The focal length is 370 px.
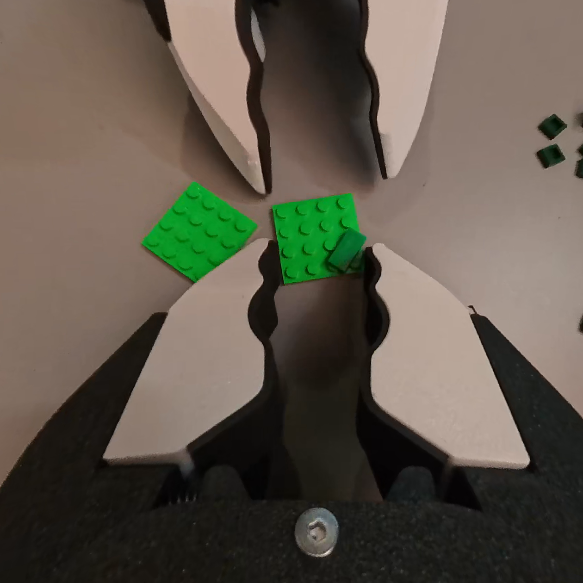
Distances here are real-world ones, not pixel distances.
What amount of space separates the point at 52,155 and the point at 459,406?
17.7 centimetres

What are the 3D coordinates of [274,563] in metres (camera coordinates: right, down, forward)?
(-0.002, 0.034, 0.048)

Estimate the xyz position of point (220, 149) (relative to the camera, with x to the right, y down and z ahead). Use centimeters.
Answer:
(-2.8, -6.0, 15.6)

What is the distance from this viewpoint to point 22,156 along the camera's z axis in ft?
0.530

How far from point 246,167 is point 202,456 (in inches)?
3.98

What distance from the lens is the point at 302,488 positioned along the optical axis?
0.133m

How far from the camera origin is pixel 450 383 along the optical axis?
74 mm

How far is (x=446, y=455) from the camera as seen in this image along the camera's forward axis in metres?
0.062

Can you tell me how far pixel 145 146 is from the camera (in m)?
0.158

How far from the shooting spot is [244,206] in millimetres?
151

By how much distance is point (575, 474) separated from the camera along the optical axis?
0.058m

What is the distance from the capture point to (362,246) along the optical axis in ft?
0.453

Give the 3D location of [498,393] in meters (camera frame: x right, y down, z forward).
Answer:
(0.041, 0.020, 0.071)

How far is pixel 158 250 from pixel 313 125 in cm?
8.2

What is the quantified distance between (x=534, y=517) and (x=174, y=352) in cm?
7.1

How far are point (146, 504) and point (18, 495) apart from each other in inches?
0.79

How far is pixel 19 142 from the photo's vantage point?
0.533ft
